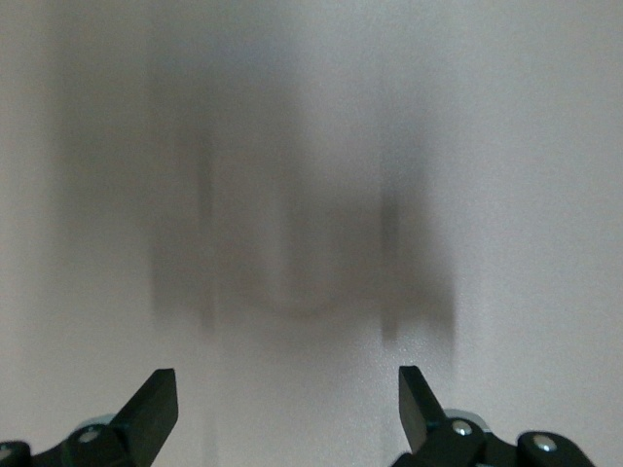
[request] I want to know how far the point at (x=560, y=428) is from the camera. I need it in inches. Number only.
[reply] 7.1
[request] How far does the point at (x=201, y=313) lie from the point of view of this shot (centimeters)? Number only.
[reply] 19.8
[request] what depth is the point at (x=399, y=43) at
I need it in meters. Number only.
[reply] 0.183
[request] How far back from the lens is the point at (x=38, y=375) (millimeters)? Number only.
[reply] 210
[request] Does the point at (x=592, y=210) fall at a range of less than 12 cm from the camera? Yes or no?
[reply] no
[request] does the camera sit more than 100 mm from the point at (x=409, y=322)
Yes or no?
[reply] yes
